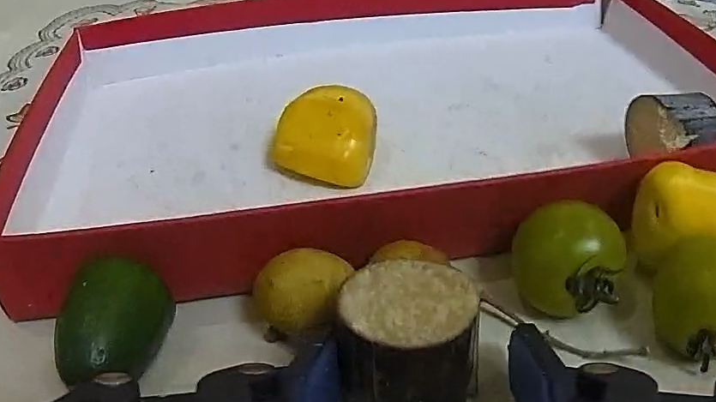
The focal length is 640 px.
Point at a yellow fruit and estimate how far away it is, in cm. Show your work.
Position in the image: (296, 289)
Edge pixels: (280, 330), (316, 249)
Apparent size = √((316 − 280)² + (330 − 249)²) = 89 px
Physical size ≈ 2.4 cm
Distance from the camera = focal length × physical size / apparent size = 640 × 2.4 / 89 = 17.3 cm
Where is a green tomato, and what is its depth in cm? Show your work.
Position in the image: (568, 247)
Edge pixels: (568, 201), (568, 317)
Apparent size = 317 − 201 = 116 px
Physical size ≈ 3.4 cm
Distance from the camera = focal length × physical size / apparent size = 640 × 3.4 / 116 = 18.8 cm
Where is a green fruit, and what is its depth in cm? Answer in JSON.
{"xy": [115, 316], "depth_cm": 15.0}
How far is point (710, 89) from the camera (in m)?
0.300
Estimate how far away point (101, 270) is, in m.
0.158
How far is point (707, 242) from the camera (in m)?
0.171
